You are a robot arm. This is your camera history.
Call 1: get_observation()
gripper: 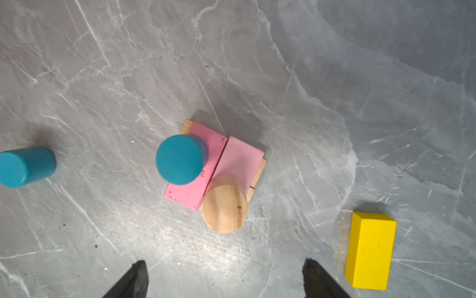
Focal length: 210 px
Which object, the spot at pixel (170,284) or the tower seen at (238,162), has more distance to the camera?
the spot at pixel (170,284)
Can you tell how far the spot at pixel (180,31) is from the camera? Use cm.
17.9cm
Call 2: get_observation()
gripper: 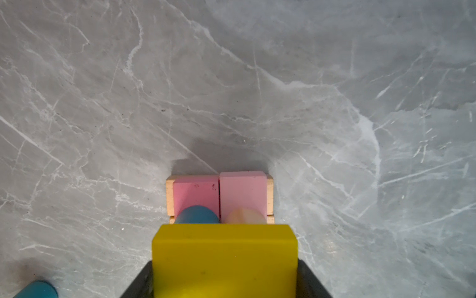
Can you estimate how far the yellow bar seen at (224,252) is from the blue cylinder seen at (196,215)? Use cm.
3.9cm
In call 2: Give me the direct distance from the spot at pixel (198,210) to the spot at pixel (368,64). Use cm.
15.2cm
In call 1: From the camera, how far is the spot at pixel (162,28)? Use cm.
17.8cm
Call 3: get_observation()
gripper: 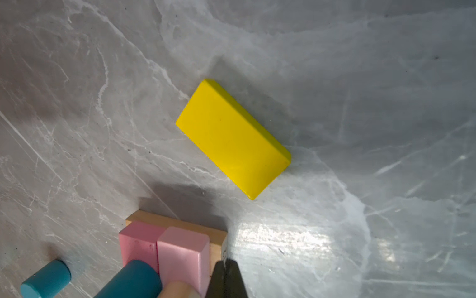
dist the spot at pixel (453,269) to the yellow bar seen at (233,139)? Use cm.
12.7cm
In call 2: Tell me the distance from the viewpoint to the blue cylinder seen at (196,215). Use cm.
11.9cm
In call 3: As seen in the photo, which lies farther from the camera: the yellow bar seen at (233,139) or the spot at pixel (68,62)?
the spot at pixel (68,62)
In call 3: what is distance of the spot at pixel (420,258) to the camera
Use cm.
11.5cm
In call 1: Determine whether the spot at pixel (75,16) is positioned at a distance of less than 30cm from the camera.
yes
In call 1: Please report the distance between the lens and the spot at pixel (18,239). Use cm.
19.3cm
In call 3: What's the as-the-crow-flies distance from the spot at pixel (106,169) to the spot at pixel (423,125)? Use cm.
20.1cm
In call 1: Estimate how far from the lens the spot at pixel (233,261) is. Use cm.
20.1cm
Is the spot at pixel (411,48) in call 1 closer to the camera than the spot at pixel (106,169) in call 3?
no
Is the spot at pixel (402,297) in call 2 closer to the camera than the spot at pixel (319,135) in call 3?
no
